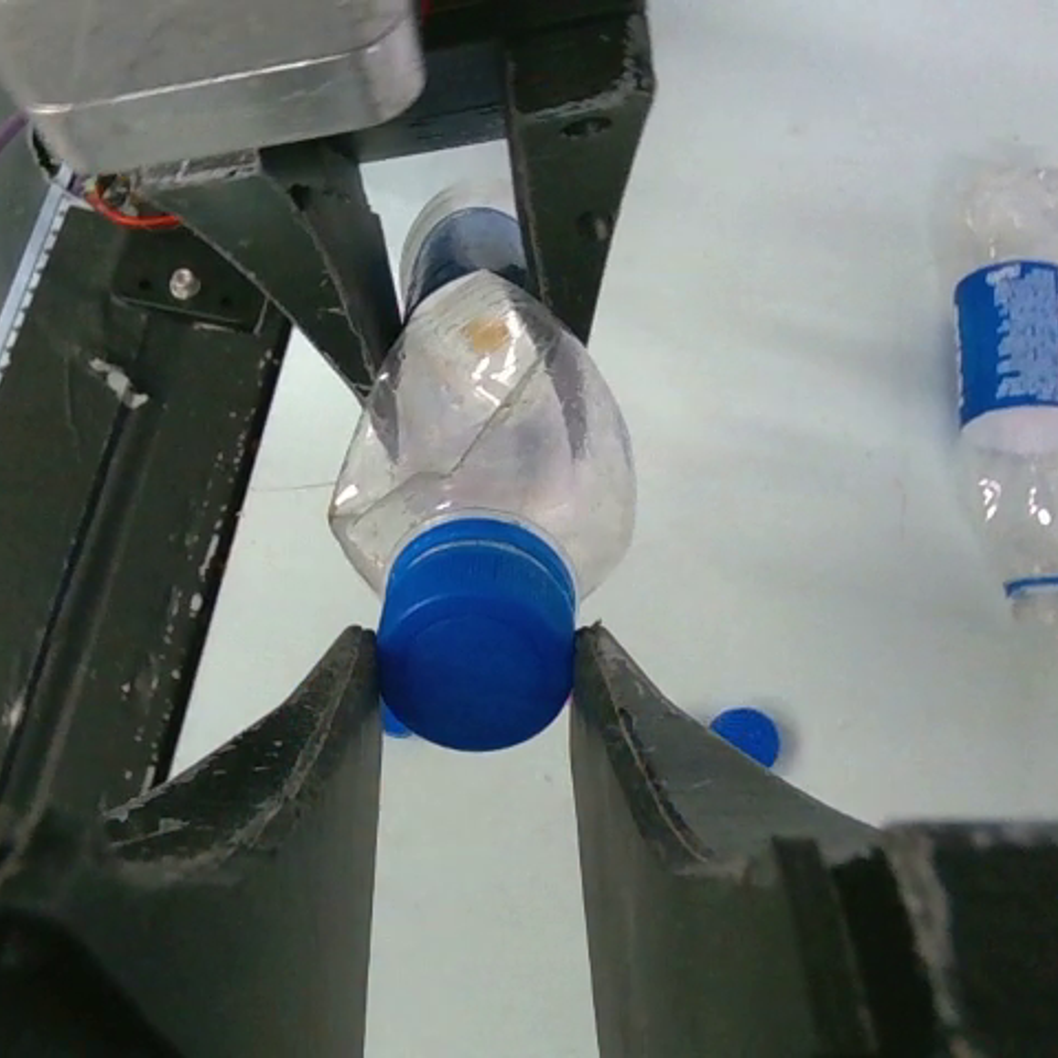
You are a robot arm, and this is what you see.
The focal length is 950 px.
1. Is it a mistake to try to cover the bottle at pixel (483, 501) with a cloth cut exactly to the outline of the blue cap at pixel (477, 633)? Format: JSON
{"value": "yes"}
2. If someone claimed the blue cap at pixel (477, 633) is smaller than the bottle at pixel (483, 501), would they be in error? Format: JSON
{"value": "no"}
